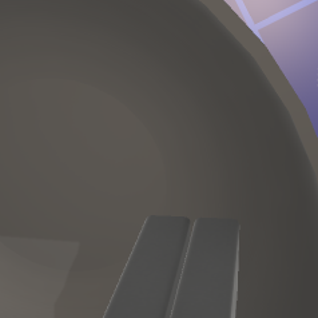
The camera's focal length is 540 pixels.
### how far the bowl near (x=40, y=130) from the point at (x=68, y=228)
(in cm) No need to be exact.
3

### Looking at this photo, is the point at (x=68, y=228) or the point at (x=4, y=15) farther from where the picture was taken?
point at (x=68, y=228)

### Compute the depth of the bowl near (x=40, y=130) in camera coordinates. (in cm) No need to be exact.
16

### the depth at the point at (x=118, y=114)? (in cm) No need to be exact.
15

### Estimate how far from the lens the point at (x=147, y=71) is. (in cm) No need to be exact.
15

